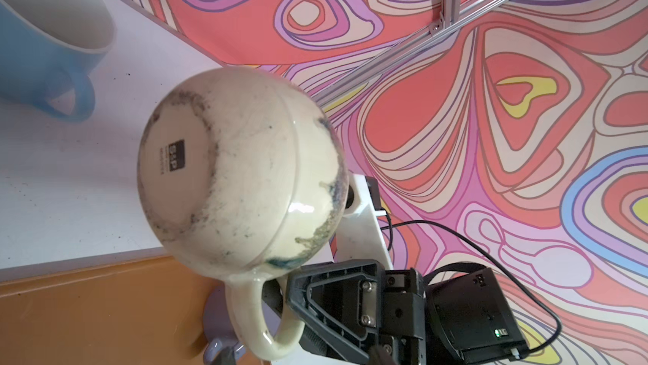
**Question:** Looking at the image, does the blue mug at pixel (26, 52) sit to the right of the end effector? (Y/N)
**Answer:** N

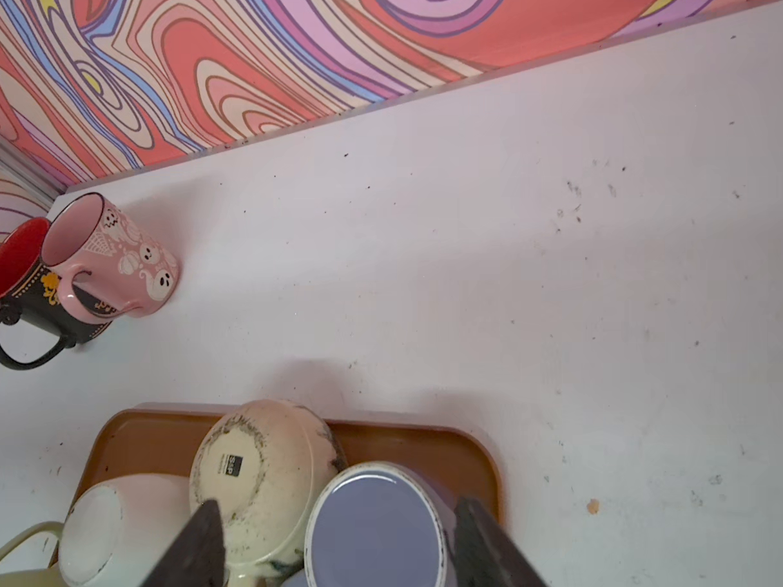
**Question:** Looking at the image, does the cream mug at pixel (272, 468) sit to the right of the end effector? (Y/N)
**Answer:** N

